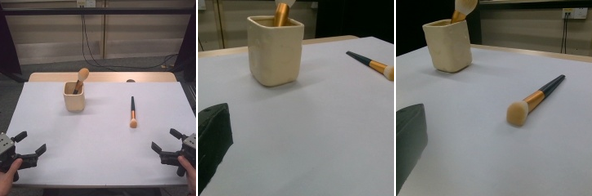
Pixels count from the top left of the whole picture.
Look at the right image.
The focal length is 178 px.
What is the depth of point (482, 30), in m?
1.760
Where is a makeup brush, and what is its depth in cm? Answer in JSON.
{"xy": [462, 9], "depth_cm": 38.4}
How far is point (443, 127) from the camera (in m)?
0.257
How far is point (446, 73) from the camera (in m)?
0.431
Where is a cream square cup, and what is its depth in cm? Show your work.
Pixel: (447, 45)
Edge pixels: (429, 51), (470, 40)
Size in the image = sqrt((470 - 429)^2 + (51 - 40)^2) = 42 px
Actual size: about 9.9 cm
Distance = focal length * actual size / size in the image = 178 * 9.9 / 42 = 42.0 cm
